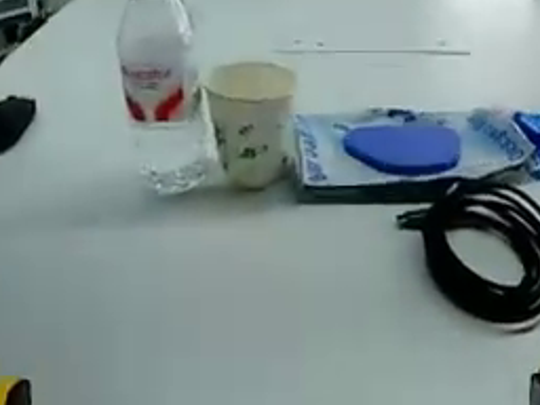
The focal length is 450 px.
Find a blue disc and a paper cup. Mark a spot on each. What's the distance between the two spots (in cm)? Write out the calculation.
Blue disc: pixel (416, 148), depth ≈ 36.7 cm
Paper cup: pixel (247, 93), depth ≈ 31.4 cm
Gap in the image plane ≈ 14.3 cm
Depth gap = 36.7 − 31.4 = 5.3 cm
Straight-line distance = √(gap in the image plane² + depth gap²) = √(14.3² + 5.3²) = 15.3 cm
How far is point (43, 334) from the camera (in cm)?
22.9
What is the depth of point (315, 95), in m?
0.472
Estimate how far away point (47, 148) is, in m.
0.392
